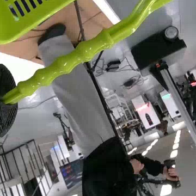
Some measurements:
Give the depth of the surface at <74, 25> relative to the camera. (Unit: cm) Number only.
148.0
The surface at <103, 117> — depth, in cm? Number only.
139.9
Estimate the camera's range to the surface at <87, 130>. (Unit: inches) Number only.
53.5
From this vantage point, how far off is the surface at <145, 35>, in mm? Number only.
2408
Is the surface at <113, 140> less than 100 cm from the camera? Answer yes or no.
No
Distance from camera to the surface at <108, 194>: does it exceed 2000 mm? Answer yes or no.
No
